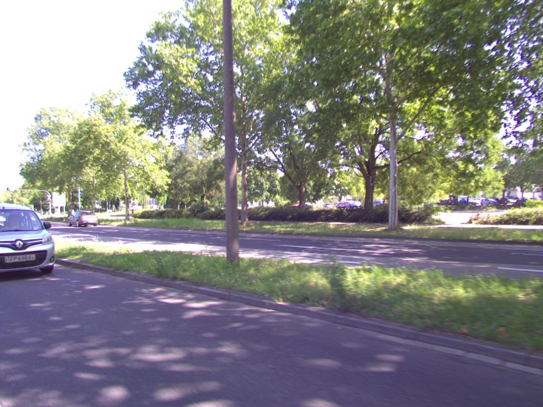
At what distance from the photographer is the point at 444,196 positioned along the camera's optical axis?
4725cm

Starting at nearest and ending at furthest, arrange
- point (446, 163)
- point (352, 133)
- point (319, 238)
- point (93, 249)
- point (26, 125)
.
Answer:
point (93, 249) < point (319, 238) < point (446, 163) < point (352, 133) < point (26, 125)

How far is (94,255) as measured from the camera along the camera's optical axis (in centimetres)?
955

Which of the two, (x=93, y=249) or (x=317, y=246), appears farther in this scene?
(x=317, y=246)

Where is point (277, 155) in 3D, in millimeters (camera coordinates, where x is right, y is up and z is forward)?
(651, 5028, 39523)

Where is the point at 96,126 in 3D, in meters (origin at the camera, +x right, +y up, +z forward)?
(-18.07, 7.77, 37.17)

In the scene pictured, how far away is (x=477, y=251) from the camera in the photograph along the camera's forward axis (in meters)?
10.9

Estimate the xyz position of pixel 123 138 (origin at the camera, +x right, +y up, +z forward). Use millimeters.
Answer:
(-15020, 6450, 36777)

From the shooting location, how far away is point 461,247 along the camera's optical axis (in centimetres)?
1189

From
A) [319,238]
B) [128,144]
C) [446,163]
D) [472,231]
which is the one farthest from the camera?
[128,144]

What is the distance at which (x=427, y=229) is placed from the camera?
18.8 m

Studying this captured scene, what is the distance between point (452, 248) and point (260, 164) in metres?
31.9

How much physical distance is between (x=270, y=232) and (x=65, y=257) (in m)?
12.6

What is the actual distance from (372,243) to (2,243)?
11.2m

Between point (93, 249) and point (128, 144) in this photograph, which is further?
point (128, 144)

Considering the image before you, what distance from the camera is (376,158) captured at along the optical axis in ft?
104

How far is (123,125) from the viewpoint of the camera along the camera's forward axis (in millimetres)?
37317

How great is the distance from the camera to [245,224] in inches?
1056

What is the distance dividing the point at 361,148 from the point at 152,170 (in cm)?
2103

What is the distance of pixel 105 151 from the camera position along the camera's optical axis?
41804 millimetres

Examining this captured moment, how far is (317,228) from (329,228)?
48.9 inches

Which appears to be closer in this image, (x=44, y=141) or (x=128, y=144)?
(x=128, y=144)

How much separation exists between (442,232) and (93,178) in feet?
152
